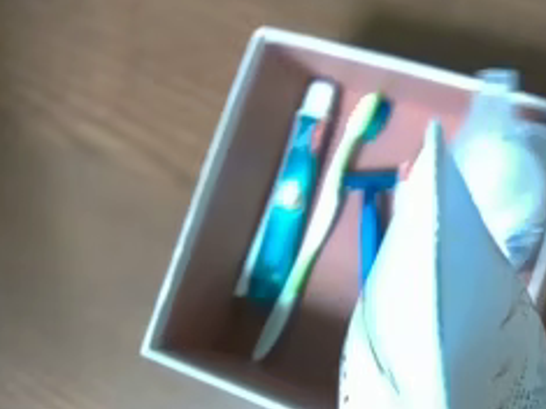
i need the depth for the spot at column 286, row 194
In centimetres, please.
48.7 cm
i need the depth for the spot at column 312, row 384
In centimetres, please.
47.6 cm
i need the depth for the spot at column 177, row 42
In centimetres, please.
56.6 cm
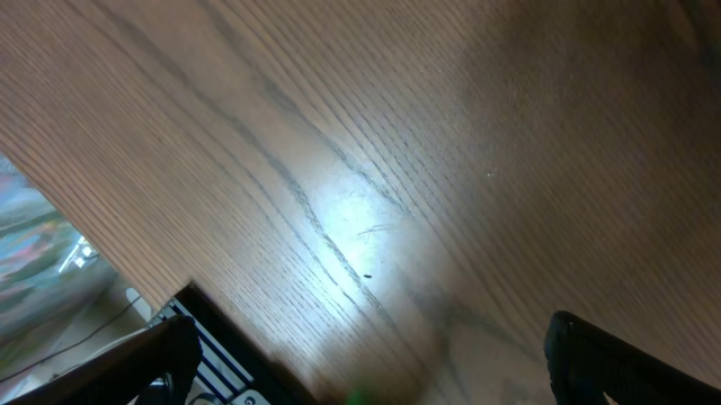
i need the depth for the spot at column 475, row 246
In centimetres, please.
25.9 cm
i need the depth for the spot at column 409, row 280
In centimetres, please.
28.0 cm
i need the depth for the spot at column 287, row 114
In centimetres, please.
26.3 cm
